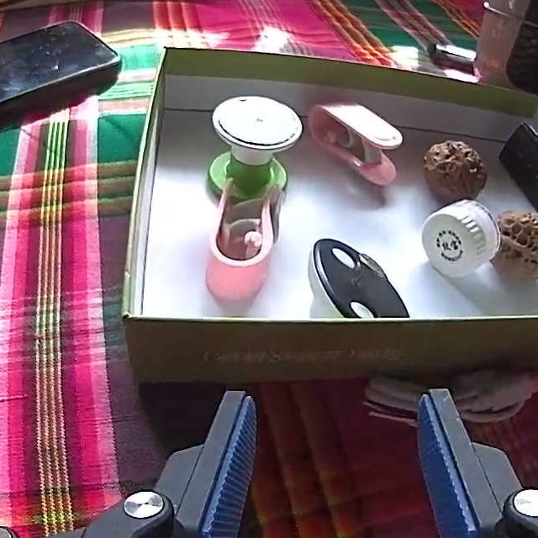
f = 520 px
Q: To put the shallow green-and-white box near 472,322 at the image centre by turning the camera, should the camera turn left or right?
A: right
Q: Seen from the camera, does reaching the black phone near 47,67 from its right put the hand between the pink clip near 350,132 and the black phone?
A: yes
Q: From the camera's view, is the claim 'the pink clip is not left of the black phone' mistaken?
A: no
